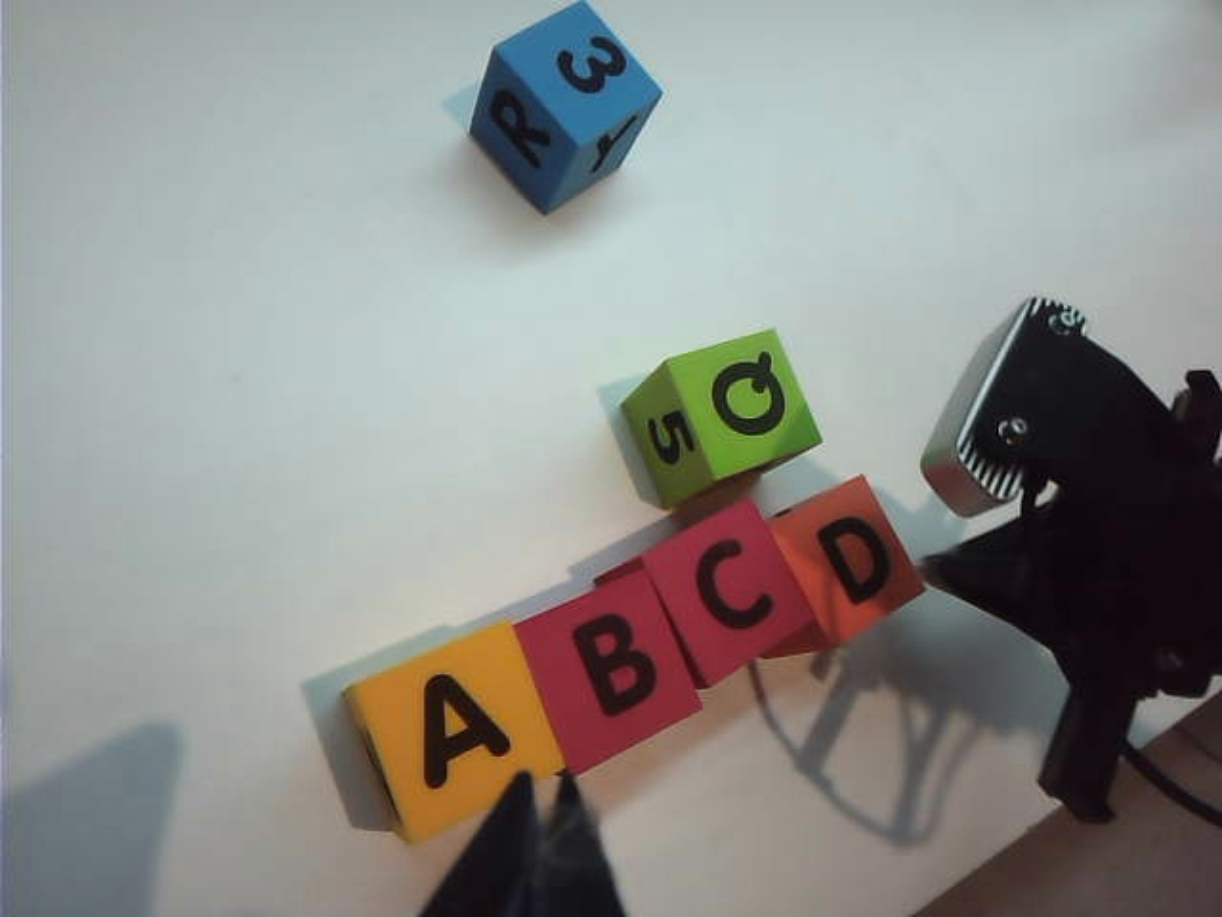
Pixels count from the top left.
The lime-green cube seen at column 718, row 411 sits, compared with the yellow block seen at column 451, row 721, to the right in the photo.
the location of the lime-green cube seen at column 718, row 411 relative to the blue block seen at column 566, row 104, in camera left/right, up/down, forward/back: 6 cm to the right, 12 cm down and 1 cm back
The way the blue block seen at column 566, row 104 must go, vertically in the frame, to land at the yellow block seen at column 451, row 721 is down.
